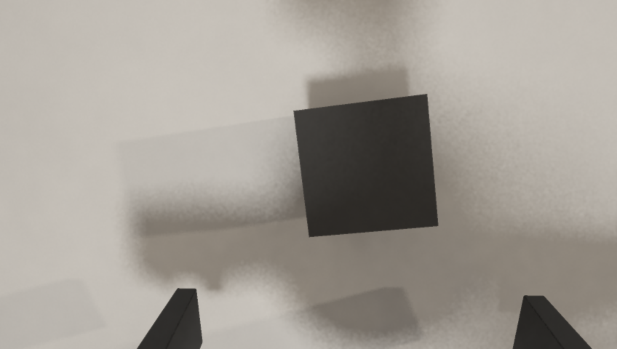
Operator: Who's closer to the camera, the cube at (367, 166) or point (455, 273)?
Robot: The cube at (367, 166).
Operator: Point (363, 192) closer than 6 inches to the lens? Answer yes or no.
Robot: Yes.
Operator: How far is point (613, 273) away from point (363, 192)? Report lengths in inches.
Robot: 3.5 inches.
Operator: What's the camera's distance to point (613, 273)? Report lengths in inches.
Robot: 4.8 inches.
